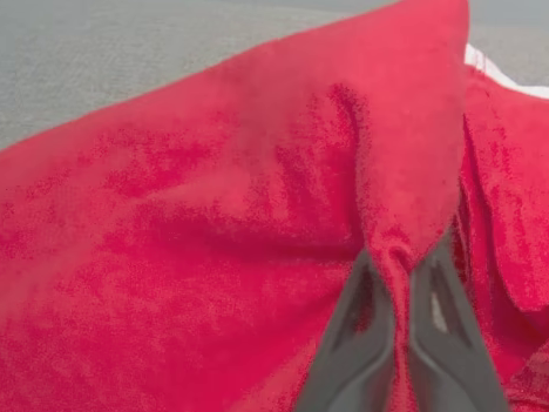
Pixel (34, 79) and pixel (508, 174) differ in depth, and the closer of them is pixel (508, 174).
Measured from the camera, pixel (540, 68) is thirty-three centimetres away.
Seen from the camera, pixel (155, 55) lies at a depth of thirty-three centimetres.
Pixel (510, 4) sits sixty-five centimetres from the camera.
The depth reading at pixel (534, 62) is thirty-four centimetres.
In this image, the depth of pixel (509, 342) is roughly seventeen centimetres.
